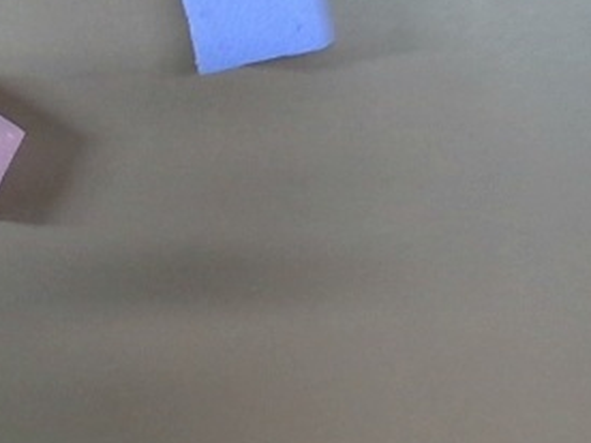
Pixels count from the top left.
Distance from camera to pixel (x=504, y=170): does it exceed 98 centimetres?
nope
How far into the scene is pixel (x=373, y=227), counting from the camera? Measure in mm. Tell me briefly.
The distance between the lens and pixel (x=373, y=227) is 454 millimetres.
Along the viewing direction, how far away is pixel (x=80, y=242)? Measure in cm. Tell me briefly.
The camera sees pixel (x=80, y=242) at a depth of 47.5 centimetres.
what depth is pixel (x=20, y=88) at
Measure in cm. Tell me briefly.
The depth of pixel (x=20, y=88) is 45.8 centimetres.
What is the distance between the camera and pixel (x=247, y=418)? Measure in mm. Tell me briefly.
Seen from the camera, pixel (x=247, y=418) lies at a depth of 490 millimetres.
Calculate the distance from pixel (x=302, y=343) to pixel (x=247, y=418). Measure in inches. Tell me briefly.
The real-world distance between pixel (x=302, y=343) and pixel (x=247, y=418) is approximately 2.3 inches.
